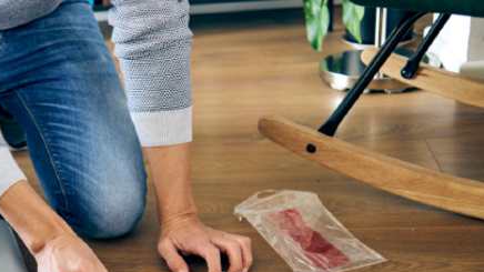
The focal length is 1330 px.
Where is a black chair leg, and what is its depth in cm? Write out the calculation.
Pixel: (370, 73)
Edge pixels: (324, 133), (415, 12)
Size in the image = √((415 - 324)² + (133 - 12)²) = 151 px
True size ≈ 20.1 cm
Distance = focal length × true size / size in the image = 1330 × 20.1 / 151 = 177.0 cm
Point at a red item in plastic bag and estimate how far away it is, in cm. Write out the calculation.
Pixel: (310, 240)
Edge pixels: (276, 212), (342, 265)
Size in the image = √((342 - 276)² + (265 - 212)²) = 85 px
True size ≈ 10.2 cm
Distance = focal length × true size / size in the image = 1330 × 10.2 / 85 = 159.6 cm
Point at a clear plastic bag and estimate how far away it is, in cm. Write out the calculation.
Pixel: (305, 233)
Edge pixels: (244, 200), (382, 262)
Size in the image = √((382 - 244)² + (262 - 200)²) = 151 px
True size ≈ 18.5 cm
Distance = focal length × true size / size in the image = 1330 × 18.5 / 151 = 162.9 cm
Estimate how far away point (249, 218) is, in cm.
169.1
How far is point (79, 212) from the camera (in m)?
1.67
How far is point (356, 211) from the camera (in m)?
1.70
